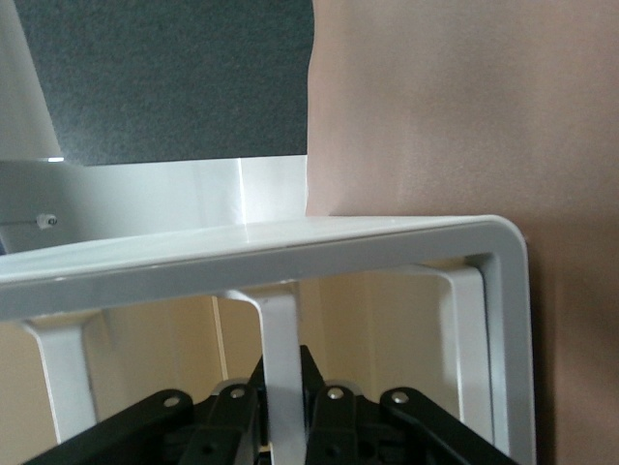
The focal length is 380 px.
Point (522, 230) and point (440, 26): distance, in millimetres? 112
Estimate the distance between the camera and point (522, 230). Use millimetres. 141
what depth is point (433, 131) at
Use millimetres. 199
Is point (521, 177) more in the foreground than point (191, 425)? no
distance camera point (252, 433)
Use millimetres. 107
How far away from the viewer does point (440, 26) sit, in millimetres? 184
